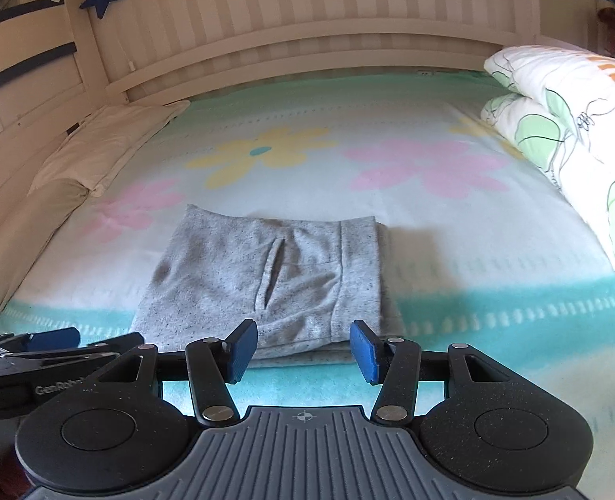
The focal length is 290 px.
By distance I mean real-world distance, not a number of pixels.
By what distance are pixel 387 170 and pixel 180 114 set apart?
1.024 m

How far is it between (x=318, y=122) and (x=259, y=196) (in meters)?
0.347

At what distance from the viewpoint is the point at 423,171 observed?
0.521 metres

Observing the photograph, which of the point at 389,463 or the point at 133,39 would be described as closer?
the point at 389,463

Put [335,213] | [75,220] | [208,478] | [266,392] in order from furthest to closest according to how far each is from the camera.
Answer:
[75,220] → [335,213] → [266,392] → [208,478]

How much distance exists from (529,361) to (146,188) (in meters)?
0.830

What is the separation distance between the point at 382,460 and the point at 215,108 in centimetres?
123.7

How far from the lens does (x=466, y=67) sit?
0.934 m

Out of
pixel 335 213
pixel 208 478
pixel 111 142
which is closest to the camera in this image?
pixel 208 478

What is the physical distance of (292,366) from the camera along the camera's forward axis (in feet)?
0.950

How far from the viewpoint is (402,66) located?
39.25 inches

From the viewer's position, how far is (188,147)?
81.4 centimetres

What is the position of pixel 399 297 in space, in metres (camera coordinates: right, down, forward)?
(0.109, 0.055, 0.340)

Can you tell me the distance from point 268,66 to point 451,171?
36.31 inches

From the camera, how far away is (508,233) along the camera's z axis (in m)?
0.376

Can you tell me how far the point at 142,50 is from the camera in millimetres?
1020

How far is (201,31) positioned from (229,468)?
1435 millimetres

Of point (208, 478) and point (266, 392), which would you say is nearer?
point (208, 478)

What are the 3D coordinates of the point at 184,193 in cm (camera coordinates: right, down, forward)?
(-26.5, -12.5, 60.9)

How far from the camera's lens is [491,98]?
0.789m

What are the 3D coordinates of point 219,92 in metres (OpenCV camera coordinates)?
(-0.394, -0.722, 1.197)

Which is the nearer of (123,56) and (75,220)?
(75,220)

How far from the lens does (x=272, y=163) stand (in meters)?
0.627
